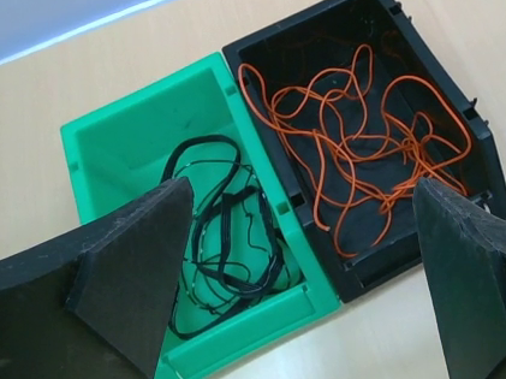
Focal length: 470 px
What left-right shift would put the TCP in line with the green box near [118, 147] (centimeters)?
About 14.1 centimeters left.

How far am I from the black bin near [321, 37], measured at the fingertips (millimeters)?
approx 210 millimeters

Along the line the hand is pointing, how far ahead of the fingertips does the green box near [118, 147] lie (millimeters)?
Roughly 127 millimeters ahead of the tips.

